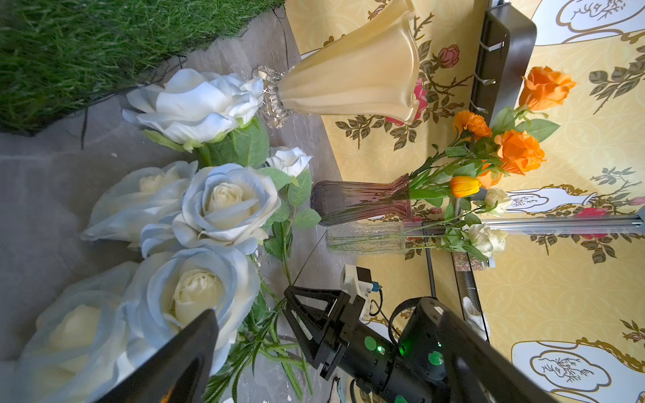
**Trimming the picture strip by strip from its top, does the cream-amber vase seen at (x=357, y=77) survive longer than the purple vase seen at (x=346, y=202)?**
No.

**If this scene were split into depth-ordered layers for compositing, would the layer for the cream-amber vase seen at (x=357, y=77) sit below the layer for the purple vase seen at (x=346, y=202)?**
No.

